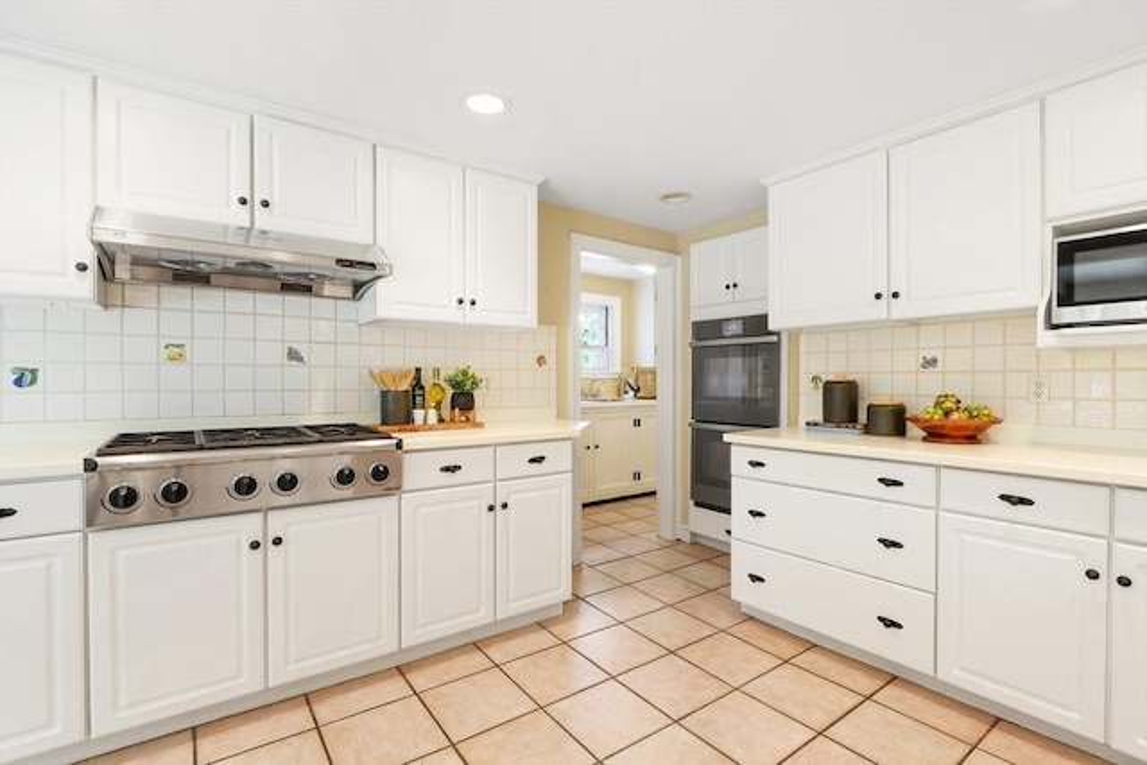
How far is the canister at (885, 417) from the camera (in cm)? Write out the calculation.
Edges: (865, 417), (907, 417)
Actual size: about 19.3 cm
Size in the image = 907 - 865 = 42 px
Focal length: about 540 px
Depth = focal length * actual size / size in the image = 540 * 19.3 / 42 = 248.1 cm
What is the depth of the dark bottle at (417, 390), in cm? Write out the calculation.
Edges: (417, 366), (418, 408)
Actual size: about 20.5 cm
Size in the image = sqrt((418 - 417)^2 + (408 - 366)^2) = 42 px
Depth = focal length * actual size / size in the image = 540 * 20.5 / 42 = 263.6 cm
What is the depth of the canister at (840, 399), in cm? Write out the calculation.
Edges: (840, 378), (840, 426)
Actual size: about 24.6 cm
Size in the image = 426 - 378 = 48 px
Depth = focal length * actual size / size in the image = 540 * 24.6 / 48 = 276.8 cm
